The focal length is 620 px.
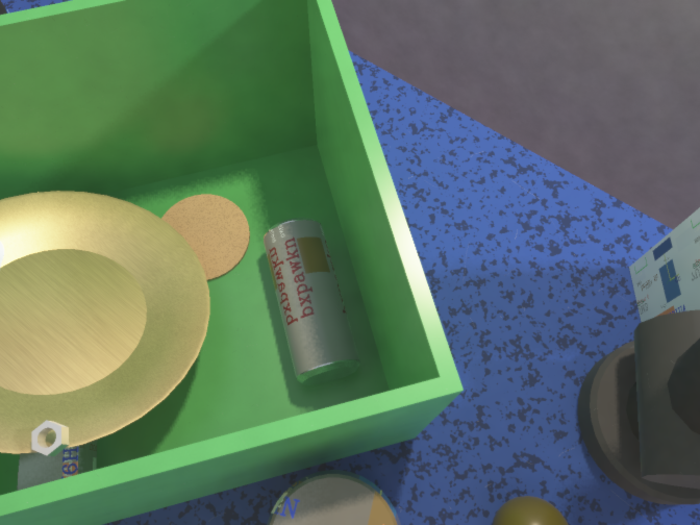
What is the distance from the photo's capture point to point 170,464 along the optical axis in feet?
0.94

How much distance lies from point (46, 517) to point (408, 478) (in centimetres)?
27.0

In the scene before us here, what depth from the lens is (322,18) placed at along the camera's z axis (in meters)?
0.39

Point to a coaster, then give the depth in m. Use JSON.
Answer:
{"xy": [211, 231], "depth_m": 0.565}

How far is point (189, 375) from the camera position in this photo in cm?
51.9

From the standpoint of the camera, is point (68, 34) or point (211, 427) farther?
point (211, 427)

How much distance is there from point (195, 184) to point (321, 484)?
0.34 m

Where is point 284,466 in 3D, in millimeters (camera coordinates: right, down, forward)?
(-45, 142, 428)

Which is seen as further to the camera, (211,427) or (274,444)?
(211,427)

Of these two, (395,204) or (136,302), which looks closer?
(395,204)

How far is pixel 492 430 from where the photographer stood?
0.51 metres

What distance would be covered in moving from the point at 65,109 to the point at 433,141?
1.098 ft

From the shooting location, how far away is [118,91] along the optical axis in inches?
18.25

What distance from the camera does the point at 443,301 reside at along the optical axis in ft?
1.80

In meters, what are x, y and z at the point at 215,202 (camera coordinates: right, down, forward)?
(-0.127, -0.056, 0.576)

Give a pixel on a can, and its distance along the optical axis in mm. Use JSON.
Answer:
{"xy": [310, 302], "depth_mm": 489}

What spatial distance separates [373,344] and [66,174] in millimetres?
310

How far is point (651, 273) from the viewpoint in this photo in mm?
524

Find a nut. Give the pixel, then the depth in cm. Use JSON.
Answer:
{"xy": [43, 433], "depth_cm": 39.4}

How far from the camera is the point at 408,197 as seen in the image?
58.8 centimetres
